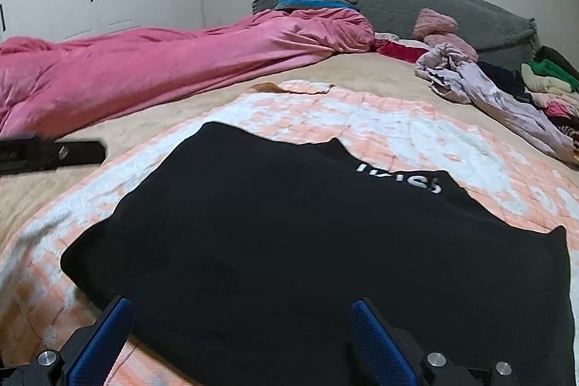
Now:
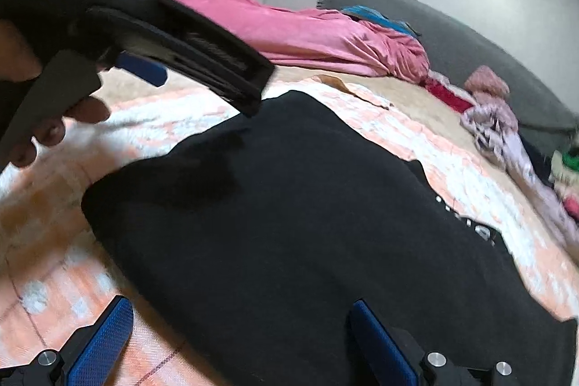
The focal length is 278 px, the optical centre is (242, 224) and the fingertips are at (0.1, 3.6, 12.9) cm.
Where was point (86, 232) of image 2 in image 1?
[72, 285]
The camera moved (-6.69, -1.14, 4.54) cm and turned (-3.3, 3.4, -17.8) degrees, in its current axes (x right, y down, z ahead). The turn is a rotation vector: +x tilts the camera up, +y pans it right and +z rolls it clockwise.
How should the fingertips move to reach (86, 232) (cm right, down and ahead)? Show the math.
In image 1: (72, 285)
Lens distortion: too large to triangulate
Estimated depth ~ 13.8 cm
Right of the camera ~ -8.7 cm
Down from the camera ~ 0.5 cm
From the fingertips = (right, down, depth) - fingertips = (-8.7, 0.5, 13.8) - (0.1, 3.6, 12.9) = (-8.8, -3.1, 0.9) cm
Would closing now pinch that exact spot? no
